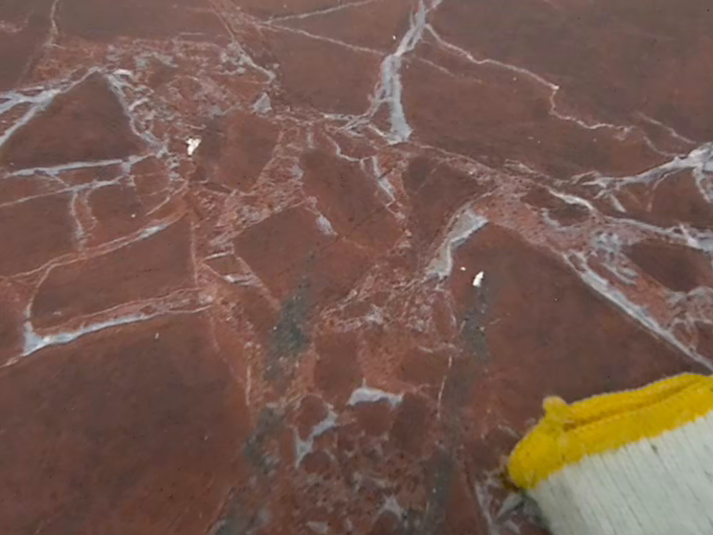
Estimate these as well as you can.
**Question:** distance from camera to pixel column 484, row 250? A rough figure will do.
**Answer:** About 8 inches.

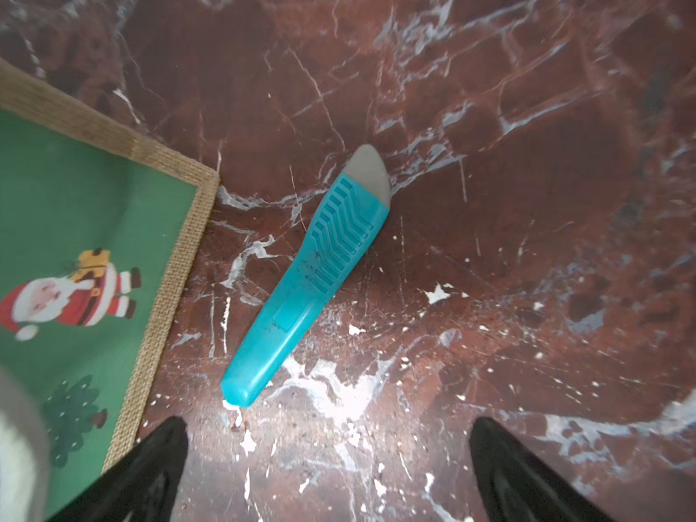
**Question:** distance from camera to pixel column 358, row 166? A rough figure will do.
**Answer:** About 6 inches.

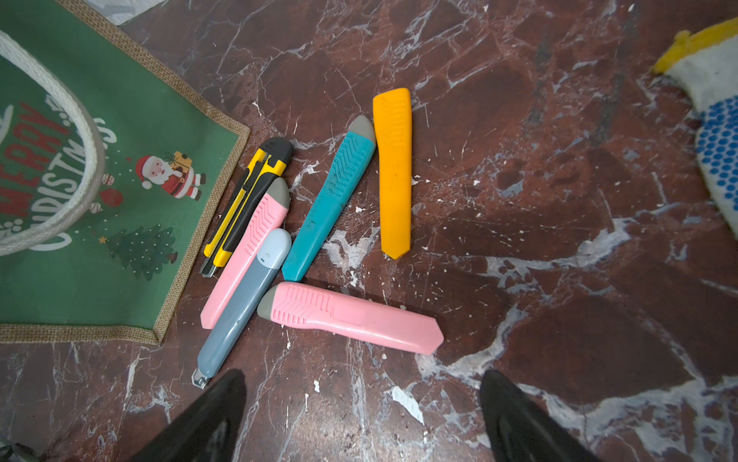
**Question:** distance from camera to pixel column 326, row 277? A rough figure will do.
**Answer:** About 9 inches.

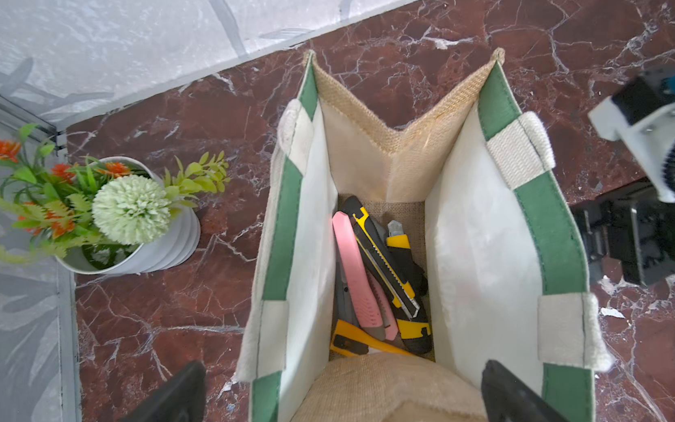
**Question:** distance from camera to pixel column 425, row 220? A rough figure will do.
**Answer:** About 15 inches.

